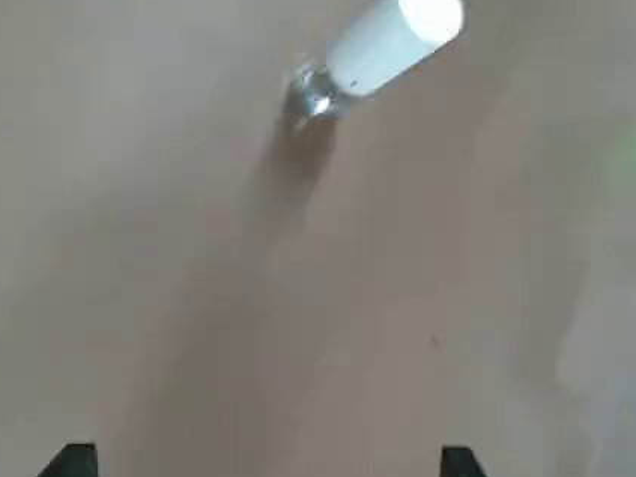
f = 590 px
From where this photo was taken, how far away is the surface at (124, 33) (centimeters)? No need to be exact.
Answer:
About 53 centimeters.
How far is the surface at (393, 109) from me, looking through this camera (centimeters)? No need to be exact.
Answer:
About 67 centimeters.
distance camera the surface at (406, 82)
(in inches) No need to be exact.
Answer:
About 27 inches.
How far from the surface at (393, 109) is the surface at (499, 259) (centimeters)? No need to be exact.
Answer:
About 22 centimeters.
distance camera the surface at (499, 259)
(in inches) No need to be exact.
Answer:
About 28 inches.
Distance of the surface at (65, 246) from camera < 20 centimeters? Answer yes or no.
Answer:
No.
